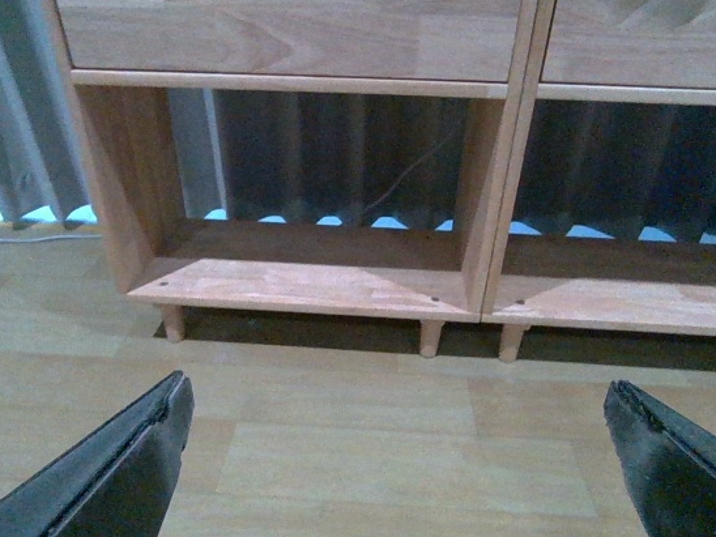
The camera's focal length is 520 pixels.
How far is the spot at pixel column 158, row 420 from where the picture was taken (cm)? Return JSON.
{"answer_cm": 8.4}

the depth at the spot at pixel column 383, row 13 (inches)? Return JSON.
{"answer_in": 23.8}

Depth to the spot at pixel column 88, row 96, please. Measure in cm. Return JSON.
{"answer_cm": 66.6}

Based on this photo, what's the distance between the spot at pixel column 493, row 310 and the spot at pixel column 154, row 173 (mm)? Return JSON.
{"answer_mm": 613}

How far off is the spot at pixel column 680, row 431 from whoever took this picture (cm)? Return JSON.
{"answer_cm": 8.3}

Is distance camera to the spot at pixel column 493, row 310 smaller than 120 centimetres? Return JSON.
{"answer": true}

